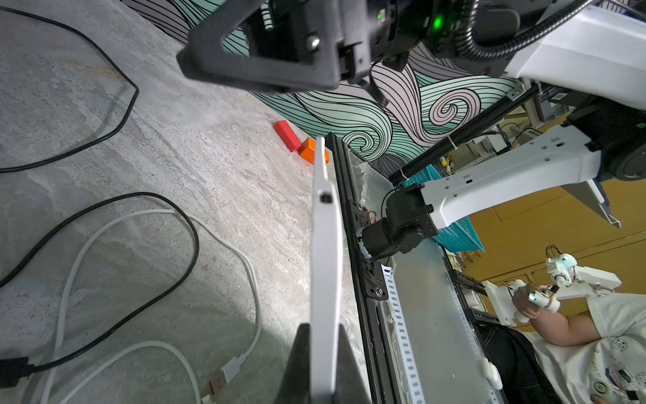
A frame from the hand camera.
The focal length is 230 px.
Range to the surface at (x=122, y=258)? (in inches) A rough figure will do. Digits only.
8

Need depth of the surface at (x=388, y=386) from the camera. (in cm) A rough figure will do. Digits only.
33

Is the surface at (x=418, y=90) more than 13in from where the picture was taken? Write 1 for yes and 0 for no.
1

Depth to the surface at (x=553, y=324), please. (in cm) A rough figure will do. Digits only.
75

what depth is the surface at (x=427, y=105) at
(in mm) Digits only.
584

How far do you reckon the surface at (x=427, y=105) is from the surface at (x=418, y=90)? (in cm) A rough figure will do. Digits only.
6

